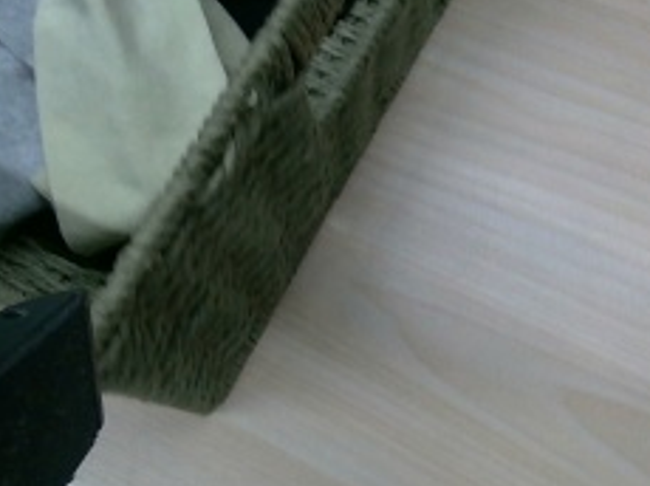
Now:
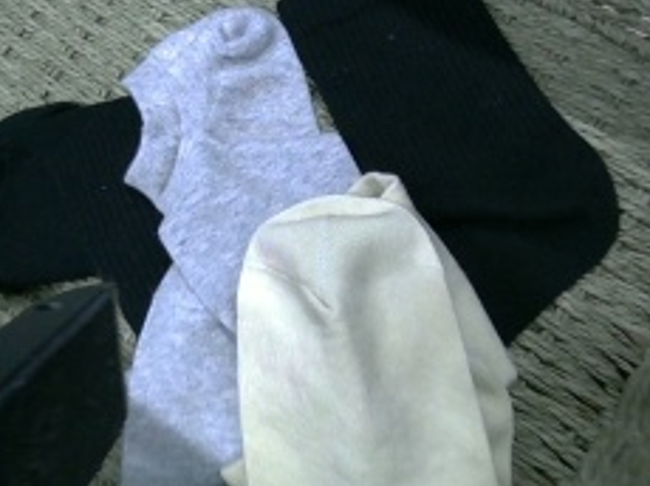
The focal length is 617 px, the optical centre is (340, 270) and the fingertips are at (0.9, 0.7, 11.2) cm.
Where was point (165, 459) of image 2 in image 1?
out of view
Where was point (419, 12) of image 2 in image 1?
out of view
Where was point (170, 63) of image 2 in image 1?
out of view
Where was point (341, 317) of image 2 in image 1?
[105, 9]
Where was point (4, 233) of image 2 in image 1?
out of view
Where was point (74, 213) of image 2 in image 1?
out of view
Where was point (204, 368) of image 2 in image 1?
[16, 106]
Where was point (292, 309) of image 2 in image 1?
[71, 17]
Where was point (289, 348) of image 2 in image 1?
[70, 47]
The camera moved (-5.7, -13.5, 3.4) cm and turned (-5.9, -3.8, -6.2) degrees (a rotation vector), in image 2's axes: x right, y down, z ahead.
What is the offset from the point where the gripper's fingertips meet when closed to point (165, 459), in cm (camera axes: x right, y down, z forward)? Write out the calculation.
Same point in image 1: out of view, so can't triangulate
Depth by eye ~ 20.7 cm
Right of the camera = (x - centre x) * depth / focal length = (165 - 340) * 20.7 / 617 = -5.9 cm
Down from the camera = (y - centre y) * depth / focal length = (459 - 270) * 20.7 / 617 = 6.3 cm
From the fingertips = (right, down, depth) - fingertips = (-5.9, 6.3, 20.7) - (0.9, 0.7, 11.2) = (-6.8, 5.6, 9.5) cm
Is that point where the fingertips would close? no
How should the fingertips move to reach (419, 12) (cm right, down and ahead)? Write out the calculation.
Same point in image 1: out of view, so can't triangulate
Depth by eye ~ 23.7 cm
Right of the camera = (x - centre x) * depth / focal length = (419 - 340) * 23.7 / 617 = 3.0 cm
Down from the camera = (y - centre y) * depth / focal length = (12 - 270) * 23.7 / 617 = -9.9 cm
From the fingertips = (right, down, depth) - fingertips = (3.0, -9.9, 23.7) - (0.9, 0.7, 11.2) = (2.1, -10.6, 12.5) cm
Is that point where the fingertips would close? no
